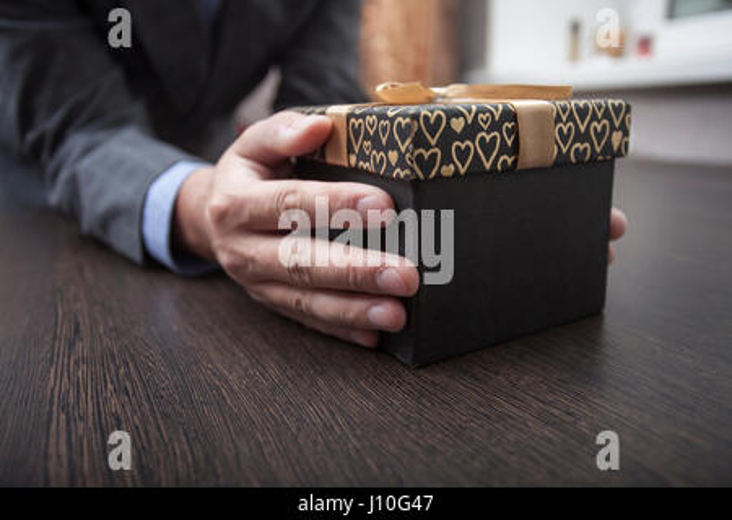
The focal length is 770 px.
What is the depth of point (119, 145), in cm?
53.0
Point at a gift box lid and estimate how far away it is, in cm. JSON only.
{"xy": [472, 130], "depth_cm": 33.6}
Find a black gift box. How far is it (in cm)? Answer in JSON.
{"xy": [492, 210], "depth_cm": 35.5}
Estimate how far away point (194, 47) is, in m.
0.628
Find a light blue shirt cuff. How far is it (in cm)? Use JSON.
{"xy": [165, 221], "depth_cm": 48.1}
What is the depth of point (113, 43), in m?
0.615
